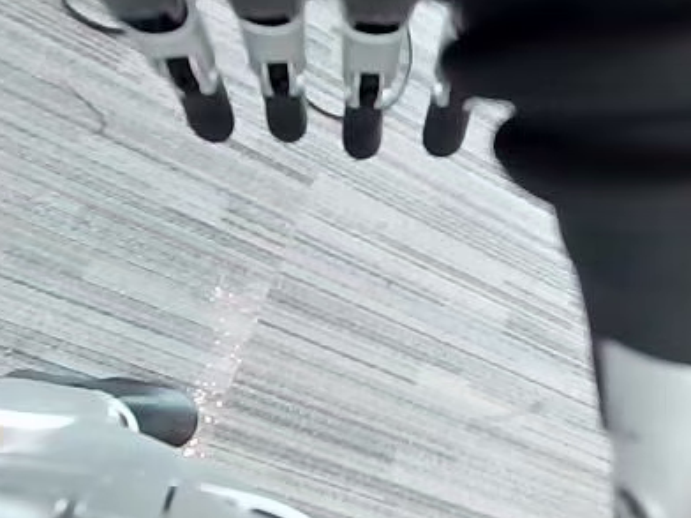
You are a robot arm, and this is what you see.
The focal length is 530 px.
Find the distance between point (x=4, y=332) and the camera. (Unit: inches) Point (x=4, y=332) has a depth from the camera of 21.9in.
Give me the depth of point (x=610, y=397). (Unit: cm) The estimated depth of point (x=610, y=397) from the camera is 9.1cm.
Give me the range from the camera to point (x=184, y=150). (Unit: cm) Point (x=184, y=150) lies at roughly 62.1cm from the camera.
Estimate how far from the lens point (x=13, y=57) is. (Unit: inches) From the lens, point (x=13, y=57) is about 23.0in away.
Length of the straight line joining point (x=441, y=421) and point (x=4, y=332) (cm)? Point (x=441, y=421) and point (x=4, y=332) sit about 50.6cm from each other.
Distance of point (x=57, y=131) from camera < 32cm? No.
